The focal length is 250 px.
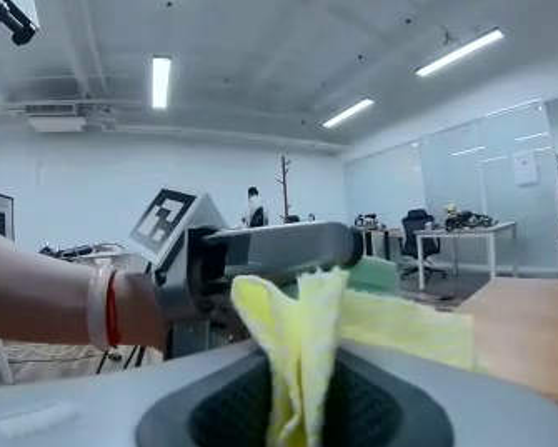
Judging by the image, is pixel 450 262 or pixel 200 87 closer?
pixel 450 262

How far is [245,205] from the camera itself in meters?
5.13

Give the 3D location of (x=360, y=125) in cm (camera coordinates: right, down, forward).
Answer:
(187.3, -226.5, 540.8)

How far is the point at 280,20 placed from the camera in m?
2.90

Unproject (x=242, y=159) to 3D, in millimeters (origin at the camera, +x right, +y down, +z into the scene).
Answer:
(-772, -1327, 5140)

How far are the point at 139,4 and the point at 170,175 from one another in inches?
114.96

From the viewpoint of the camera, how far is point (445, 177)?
3.71 meters

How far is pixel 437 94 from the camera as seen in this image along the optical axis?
12.000 ft

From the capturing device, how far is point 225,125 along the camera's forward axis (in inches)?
188.45

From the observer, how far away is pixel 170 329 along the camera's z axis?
0.17 meters

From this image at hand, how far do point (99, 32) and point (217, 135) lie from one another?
262.8 centimetres

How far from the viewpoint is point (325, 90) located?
4783 mm

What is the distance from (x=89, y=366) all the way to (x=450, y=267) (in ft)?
15.72

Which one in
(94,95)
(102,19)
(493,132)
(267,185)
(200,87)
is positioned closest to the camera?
(102,19)

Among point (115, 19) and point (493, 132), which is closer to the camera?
point (115, 19)

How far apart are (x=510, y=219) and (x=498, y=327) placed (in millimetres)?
3805

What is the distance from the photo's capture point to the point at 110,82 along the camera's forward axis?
12.083ft

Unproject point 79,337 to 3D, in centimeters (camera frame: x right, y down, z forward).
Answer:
(-17.1, 9.7, 17.7)

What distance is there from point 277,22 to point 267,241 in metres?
3.93

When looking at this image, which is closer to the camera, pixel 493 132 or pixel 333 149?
pixel 493 132

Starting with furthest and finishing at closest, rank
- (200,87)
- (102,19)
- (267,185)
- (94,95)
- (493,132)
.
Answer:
(267,185) → (200,87) → (94,95) → (493,132) → (102,19)

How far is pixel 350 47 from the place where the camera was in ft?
11.36

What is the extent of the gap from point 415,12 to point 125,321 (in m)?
4.29
